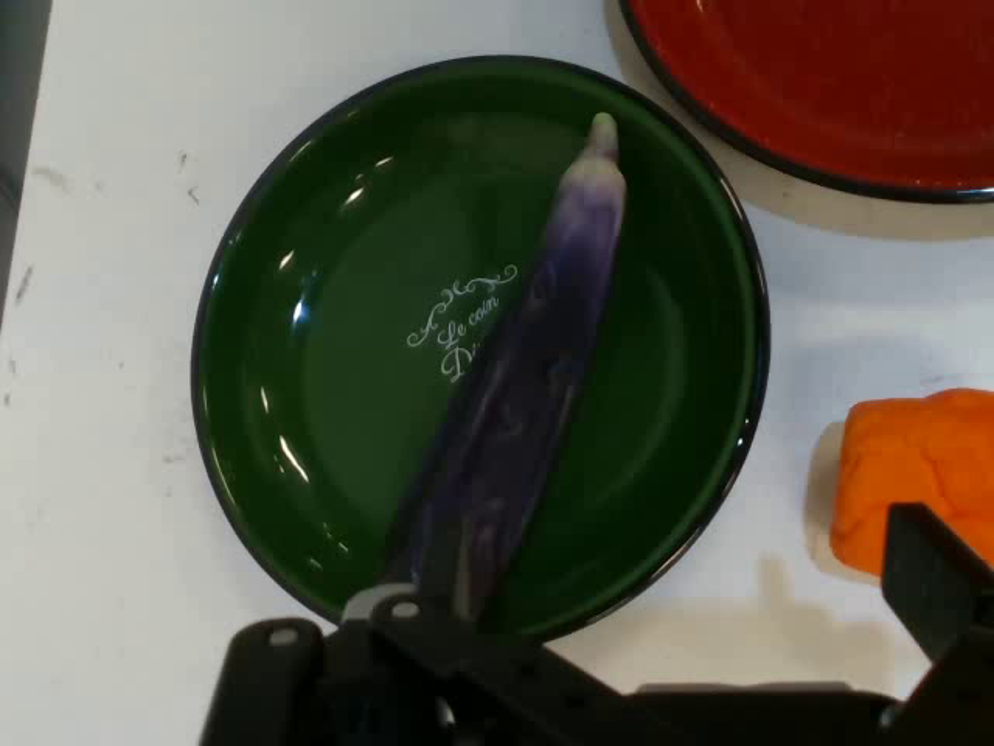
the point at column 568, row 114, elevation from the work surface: 19 mm
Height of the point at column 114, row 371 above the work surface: 0 mm
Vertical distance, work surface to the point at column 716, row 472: 30 mm
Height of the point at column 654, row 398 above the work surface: 0 mm
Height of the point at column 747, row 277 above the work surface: 32 mm
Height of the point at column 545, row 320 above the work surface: 35 mm
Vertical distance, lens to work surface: 349 mm
